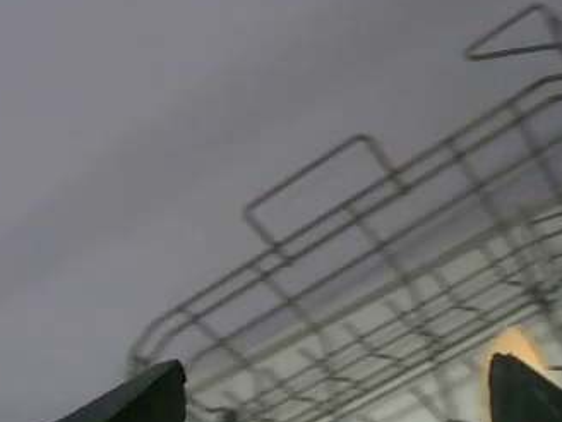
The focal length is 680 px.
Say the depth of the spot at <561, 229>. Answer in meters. 0.618 meters.
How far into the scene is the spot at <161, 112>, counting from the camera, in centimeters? 65.3 centimeters.
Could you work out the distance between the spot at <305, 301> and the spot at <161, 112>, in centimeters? 25.5 centimeters.
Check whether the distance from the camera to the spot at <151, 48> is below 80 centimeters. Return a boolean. True
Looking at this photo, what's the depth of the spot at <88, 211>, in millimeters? 717 millimeters.
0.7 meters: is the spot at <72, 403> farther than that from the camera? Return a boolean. True
